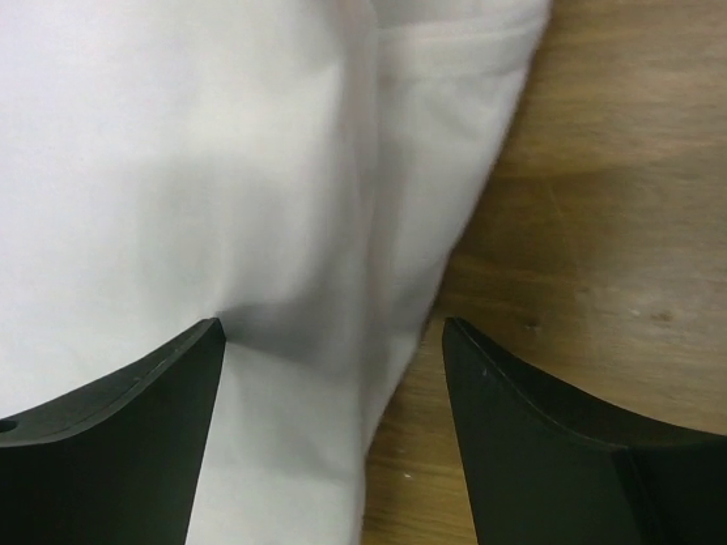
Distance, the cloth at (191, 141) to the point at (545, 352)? 4.4 in.
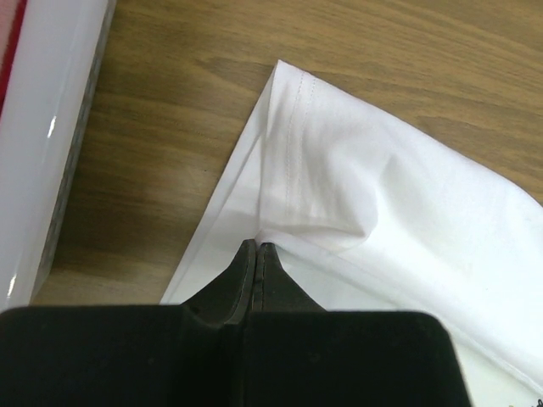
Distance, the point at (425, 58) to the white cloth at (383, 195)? 3.2 in.
